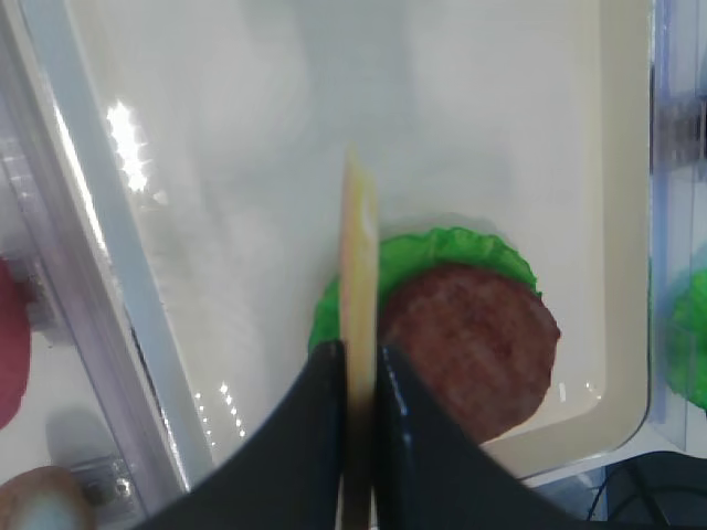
[request] Which one's nearer, the spot at (188, 371) or the spot at (156, 20)?
[reply] The spot at (156, 20)
[request] Which one's nearer, the spot at (633, 324) or the spot at (393, 106)?
[reply] The spot at (393, 106)
[request] Which one's nearer, the spot at (91, 448) or the spot at (268, 56)?
[reply] The spot at (268, 56)
[request] Give me the depth of the spot at (4, 430).
[reply] 266mm
[request] How far does the spot at (4, 430) sit from the spot at (188, 371)?
[reply] 91mm
[request] For the log: distance between the spot at (633, 324) and the spot at (156, 20)?
[reply] 283mm
